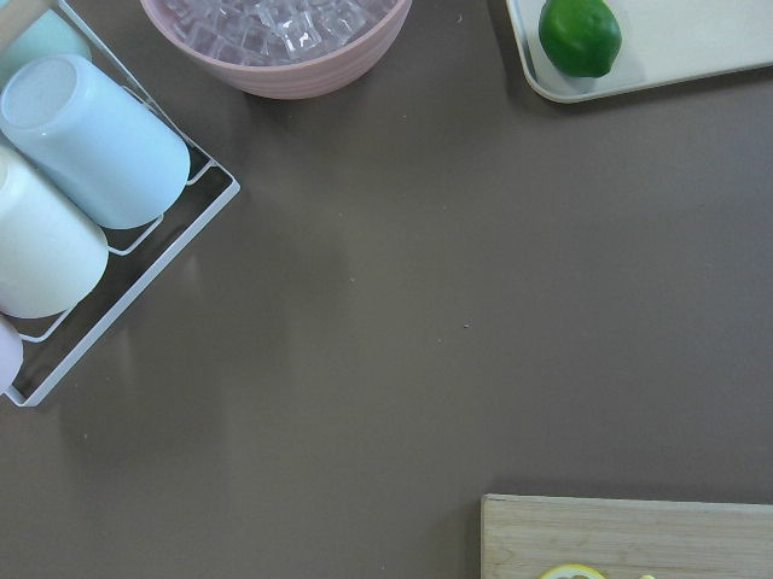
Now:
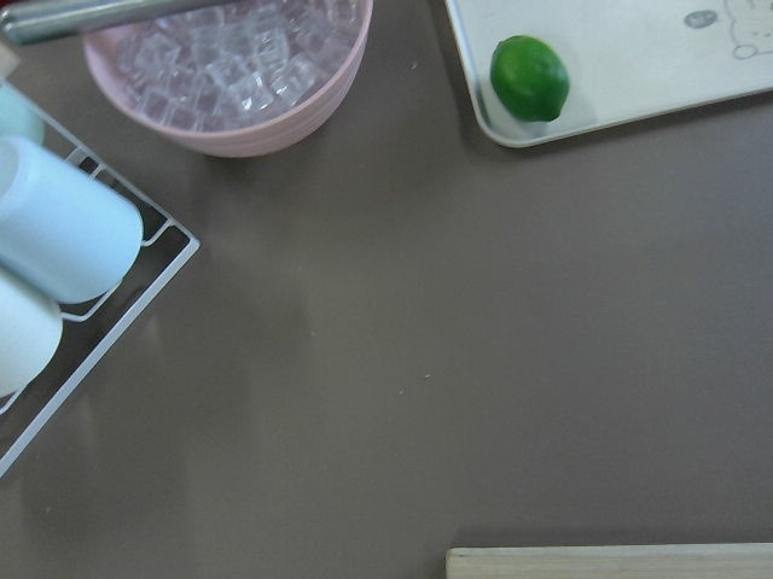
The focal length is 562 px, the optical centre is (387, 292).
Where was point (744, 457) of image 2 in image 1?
out of view
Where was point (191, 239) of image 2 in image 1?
[233, 181]
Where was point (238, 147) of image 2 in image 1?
[285, 86]
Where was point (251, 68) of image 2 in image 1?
[299, 9]
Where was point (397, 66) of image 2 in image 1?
[444, 18]
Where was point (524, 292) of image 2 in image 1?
[563, 248]
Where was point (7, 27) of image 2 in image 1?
out of view
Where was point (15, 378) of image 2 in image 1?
[62, 298]
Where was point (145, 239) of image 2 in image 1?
[188, 177]
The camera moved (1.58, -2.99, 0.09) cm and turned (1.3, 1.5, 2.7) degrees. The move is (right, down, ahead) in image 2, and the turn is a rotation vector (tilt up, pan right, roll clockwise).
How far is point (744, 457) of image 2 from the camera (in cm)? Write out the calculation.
In image 1: out of view, so can't triangulate
Depth ≈ 38.8 cm
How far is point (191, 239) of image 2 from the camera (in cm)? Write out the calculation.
In image 1: (233, 181)
Lens distortion: small
Corrected for the turn = (233, 181) rotated by (-1.3, -1.5, -2.7) degrees = (213, 201)
Shift in y = 201 - 239 = -38 px
Pixels from centre = 201 - 292 = -91 px
Depth = (focal length · move down - pixels from centre · move ahead) / shift = (562 · (-2.99) - (-91) · 0.09) / (-38) = (-1680.38 - (-8.19)) / (-38) = -1672.19 / (-38) = 44.0 cm
